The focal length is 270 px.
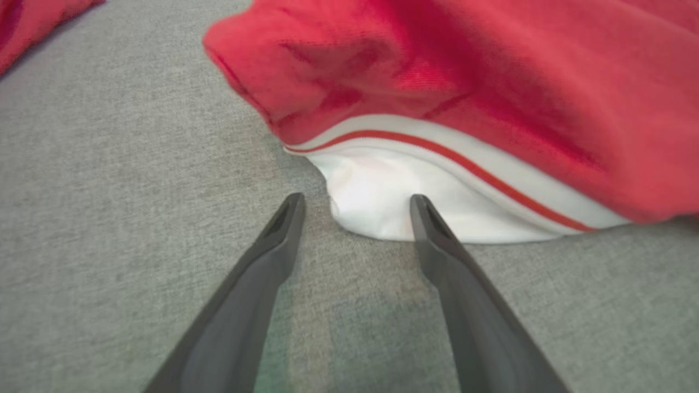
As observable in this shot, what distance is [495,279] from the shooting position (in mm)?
91

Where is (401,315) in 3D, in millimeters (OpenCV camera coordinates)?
(17, 41, 85)

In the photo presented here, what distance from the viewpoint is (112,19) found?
0.163 m

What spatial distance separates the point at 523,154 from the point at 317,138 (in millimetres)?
63

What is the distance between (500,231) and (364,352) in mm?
62

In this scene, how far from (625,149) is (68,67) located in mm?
243

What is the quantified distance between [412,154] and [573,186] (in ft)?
0.161

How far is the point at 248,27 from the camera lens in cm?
5.1

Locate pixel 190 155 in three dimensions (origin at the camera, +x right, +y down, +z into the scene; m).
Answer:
(-0.065, -0.013, 0.108)

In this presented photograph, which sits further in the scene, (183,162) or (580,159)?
(183,162)

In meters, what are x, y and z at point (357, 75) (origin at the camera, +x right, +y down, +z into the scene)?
(0.002, -0.029, 0.067)

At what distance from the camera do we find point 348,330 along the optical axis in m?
0.082

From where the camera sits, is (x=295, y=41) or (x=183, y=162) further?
(x=183, y=162)

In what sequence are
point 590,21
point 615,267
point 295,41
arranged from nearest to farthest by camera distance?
point 295,41 < point 590,21 < point 615,267

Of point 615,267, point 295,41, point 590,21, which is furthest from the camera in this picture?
point 615,267

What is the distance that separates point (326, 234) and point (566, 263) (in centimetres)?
8.8

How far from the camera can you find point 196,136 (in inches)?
4.42

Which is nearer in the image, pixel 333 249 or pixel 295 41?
pixel 295 41

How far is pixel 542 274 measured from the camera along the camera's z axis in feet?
0.304

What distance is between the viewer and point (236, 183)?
4.04 inches

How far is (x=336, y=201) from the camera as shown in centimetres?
9.2

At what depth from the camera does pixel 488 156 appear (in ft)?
0.279

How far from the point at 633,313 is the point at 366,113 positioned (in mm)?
117
